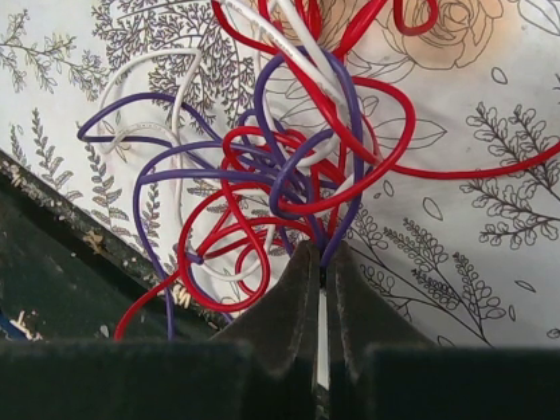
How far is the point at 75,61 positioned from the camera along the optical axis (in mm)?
207

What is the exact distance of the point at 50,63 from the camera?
21.7 centimetres

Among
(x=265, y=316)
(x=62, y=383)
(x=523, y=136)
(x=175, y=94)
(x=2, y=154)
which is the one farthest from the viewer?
(x=2, y=154)

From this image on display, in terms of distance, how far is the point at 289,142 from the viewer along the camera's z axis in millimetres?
149

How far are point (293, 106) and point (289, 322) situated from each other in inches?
3.18

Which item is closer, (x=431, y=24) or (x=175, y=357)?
(x=175, y=357)

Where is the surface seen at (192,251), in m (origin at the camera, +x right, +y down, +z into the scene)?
(-0.030, 0.014, 0.188)

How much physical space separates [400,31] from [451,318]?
0.248 feet

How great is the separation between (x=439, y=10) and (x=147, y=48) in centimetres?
10.4

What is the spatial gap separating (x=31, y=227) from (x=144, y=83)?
0.364 ft

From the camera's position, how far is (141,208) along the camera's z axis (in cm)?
20.1

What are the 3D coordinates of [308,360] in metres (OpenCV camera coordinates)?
(0.004, 0.021, 0.073)

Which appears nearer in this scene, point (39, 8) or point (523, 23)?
point (523, 23)

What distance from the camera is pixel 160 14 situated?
177 millimetres

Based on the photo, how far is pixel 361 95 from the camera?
13.9cm

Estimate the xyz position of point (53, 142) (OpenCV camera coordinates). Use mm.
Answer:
(-93, -28, 226)

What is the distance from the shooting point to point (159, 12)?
0.178 meters

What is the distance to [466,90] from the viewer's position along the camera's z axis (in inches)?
4.84

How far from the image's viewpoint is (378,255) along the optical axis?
0.479ft

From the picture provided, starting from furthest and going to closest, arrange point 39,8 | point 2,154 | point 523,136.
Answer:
point 2,154, point 39,8, point 523,136

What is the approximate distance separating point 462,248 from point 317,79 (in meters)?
0.061

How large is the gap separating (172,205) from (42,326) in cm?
12.0

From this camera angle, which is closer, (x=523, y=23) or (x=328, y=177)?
(x=523, y=23)
